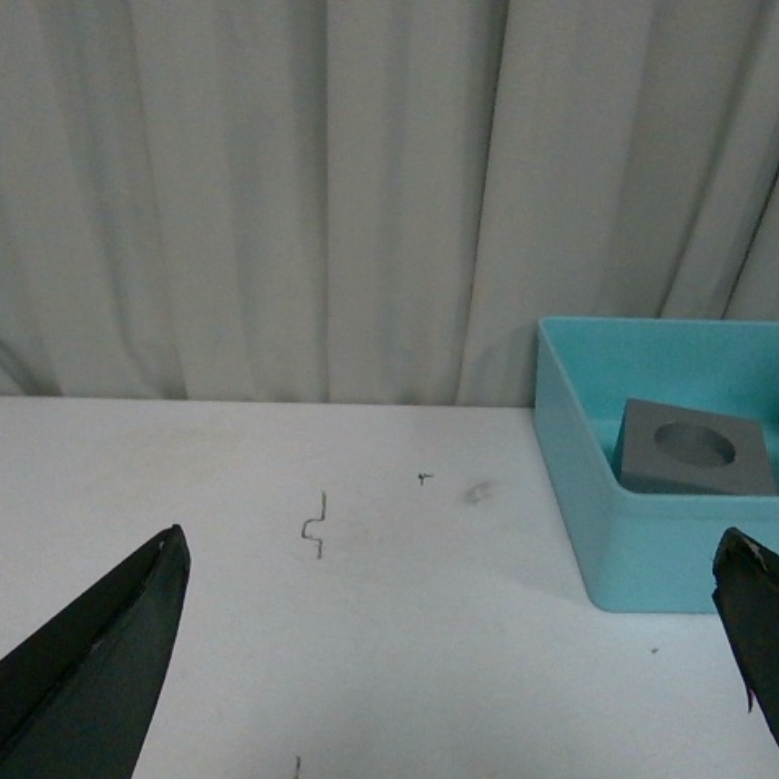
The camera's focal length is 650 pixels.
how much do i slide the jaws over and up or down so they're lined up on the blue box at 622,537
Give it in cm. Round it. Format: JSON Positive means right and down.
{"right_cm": 13, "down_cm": 19}
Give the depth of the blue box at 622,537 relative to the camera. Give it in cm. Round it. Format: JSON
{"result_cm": 37}
